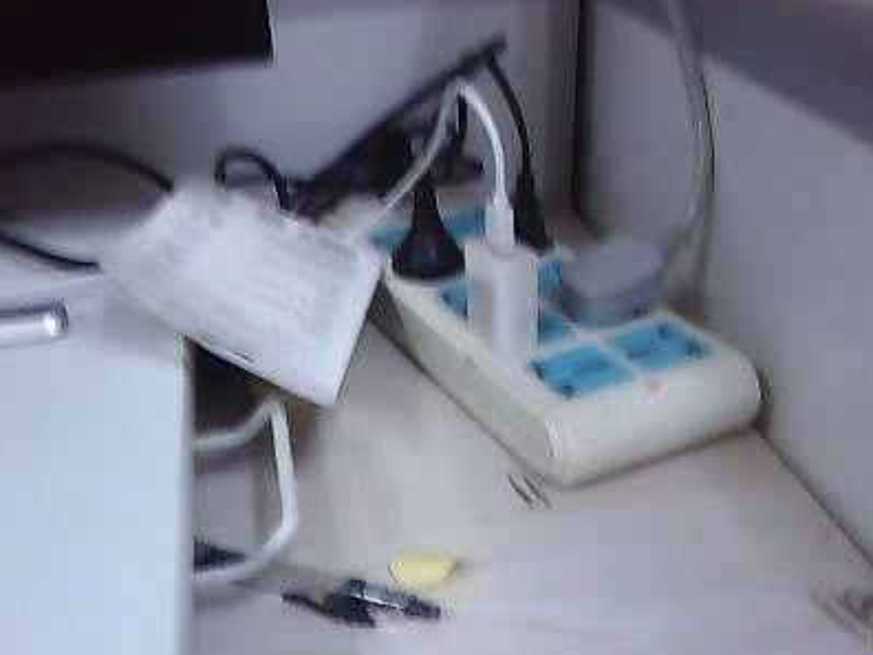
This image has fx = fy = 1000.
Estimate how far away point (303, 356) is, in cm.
39.6
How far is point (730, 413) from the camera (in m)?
0.40
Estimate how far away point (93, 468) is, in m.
0.32
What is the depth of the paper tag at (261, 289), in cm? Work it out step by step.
Actual span ≈ 10.8 cm
Endpoints: (127, 230), (361, 334)
Span in pixels = sqrt((361 - 127)^2 + (334 - 230)^2) = 256 px
Distance = focal length * actual span / span in pixels = 1000 * 10.8 / 256 = 42.2 cm
